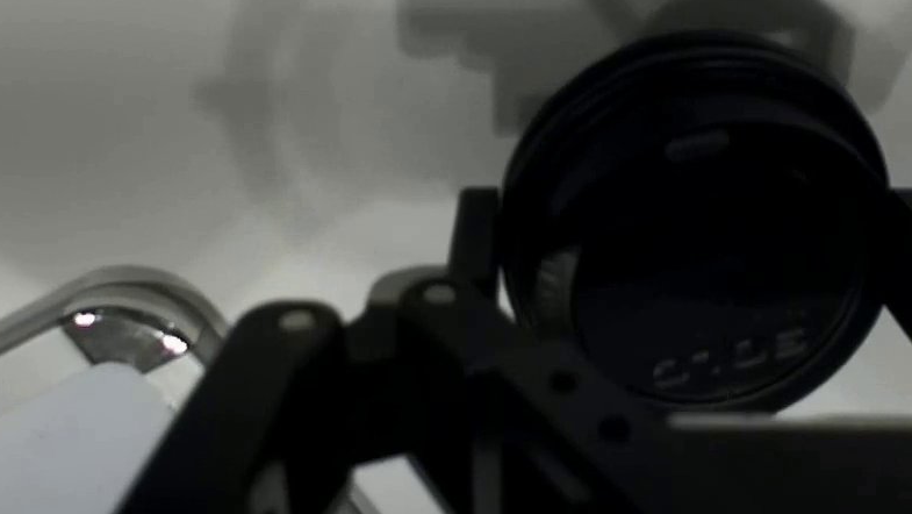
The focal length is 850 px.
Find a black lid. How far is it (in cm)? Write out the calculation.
Location: (697, 272)
Endpoints: (506, 212), (869, 226)
Span in the image = √((869 − 506)² + (226 − 212)²) = 363 px
Real span ≈ 6.6 cm
Depth = focal length × real span ÷ span in the image = 850 × 6.6 ÷ 363 = 15.5 cm
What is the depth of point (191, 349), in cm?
19.7
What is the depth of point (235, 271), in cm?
20.1
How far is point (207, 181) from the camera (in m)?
0.193
